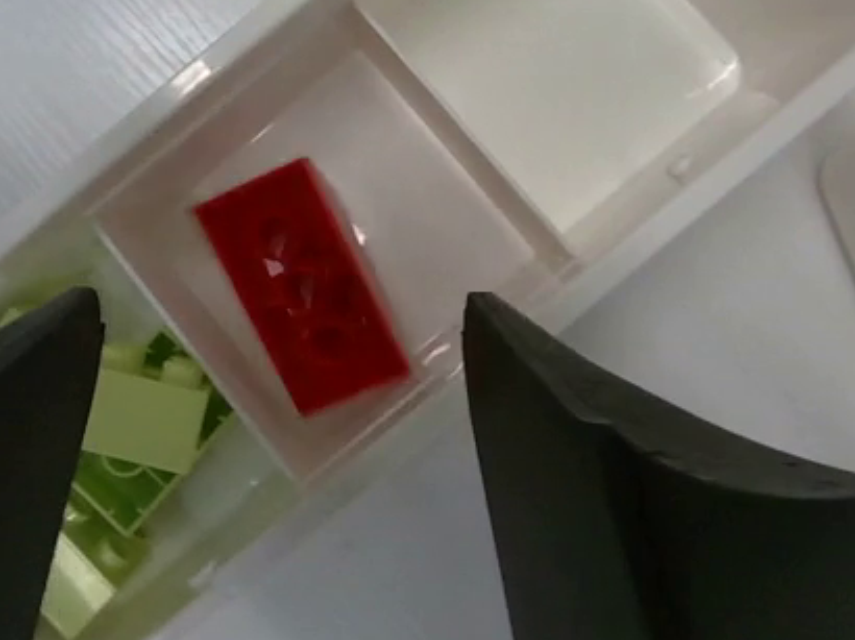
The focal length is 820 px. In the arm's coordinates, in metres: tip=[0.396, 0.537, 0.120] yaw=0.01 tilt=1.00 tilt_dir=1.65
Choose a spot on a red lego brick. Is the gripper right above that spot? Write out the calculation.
Red lego brick: at (288, 259)
Spot straight below the gripper: (309, 307)
Offset right in the image ≈ -0.005 m
Offset up in the image ≈ 0.012 m
Image right, in the arm's axes = (cos(yaw), sin(yaw)) = (cos(0.01), sin(0.01)) = (1.000, 0.010)
Image up, in the arm's axes = (-sin(yaw), cos(yaw)) = (-0.010, 1.000)
Move = offset right × image right + offset up × image up = -0.005 × (1.000, 0.010) + 0.012 × (-0.010, 1.000) = (-0.005, 0.012) m
Goal = tip + move = (0.396, 0.537) + (-0.005, 0.012) = (0.391, 0.549) m
Distance to move = √((-0.005)² + 0.012²) = 0.013 m
Lined up (within 0.02 m)? 0.013 < 0.02, so yes
